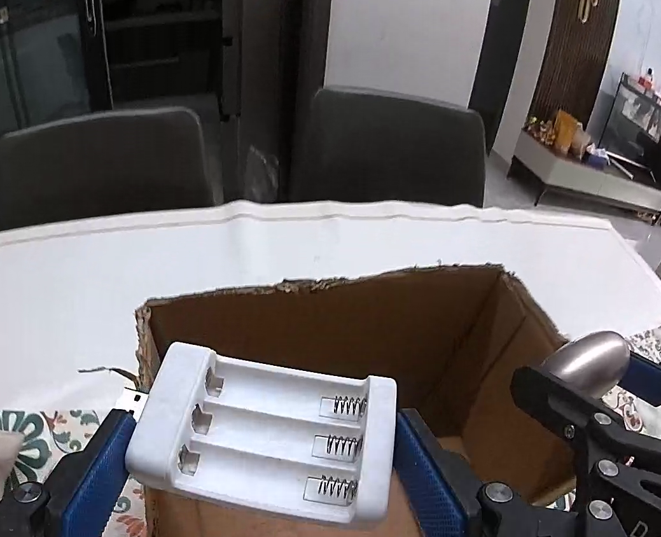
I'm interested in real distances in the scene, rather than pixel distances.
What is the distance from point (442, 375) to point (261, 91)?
4.523ft

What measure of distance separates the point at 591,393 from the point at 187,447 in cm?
14.9

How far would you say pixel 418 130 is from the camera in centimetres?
70.7

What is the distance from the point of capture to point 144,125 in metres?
0.489

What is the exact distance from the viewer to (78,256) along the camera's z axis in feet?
1.329

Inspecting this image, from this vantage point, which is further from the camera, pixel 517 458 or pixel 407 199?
pixel 407 199

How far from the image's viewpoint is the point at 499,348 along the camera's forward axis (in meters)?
0.264

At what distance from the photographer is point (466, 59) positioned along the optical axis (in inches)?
49.51

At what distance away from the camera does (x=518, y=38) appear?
88.89 inches

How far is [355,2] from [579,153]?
199.2cm

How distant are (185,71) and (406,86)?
2.060 meters

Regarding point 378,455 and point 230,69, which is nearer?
point 378,455

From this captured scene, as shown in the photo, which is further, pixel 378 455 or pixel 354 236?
pixel 354 236

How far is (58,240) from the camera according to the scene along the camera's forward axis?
0.422 metres

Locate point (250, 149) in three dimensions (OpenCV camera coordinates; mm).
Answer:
(-317, -502, 1565)

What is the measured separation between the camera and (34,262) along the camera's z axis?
0.385 m

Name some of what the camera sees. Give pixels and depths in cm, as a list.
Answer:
- white charger (266,439): 10.5 cm
- box (330,317): 22.1 cm

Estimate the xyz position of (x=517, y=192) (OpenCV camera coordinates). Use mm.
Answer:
(1311, -546, 2471)
